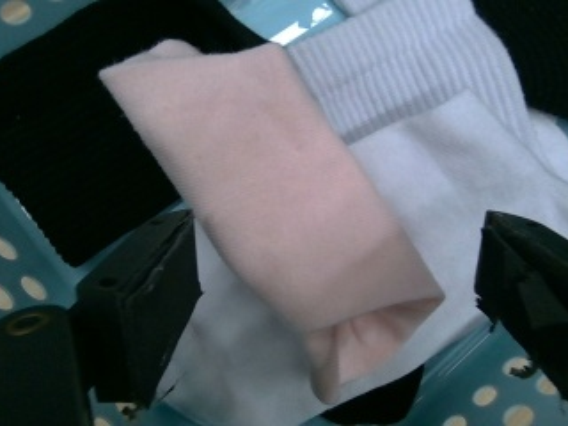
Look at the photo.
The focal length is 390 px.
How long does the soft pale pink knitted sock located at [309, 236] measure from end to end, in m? Around 0.106 m, longest side.
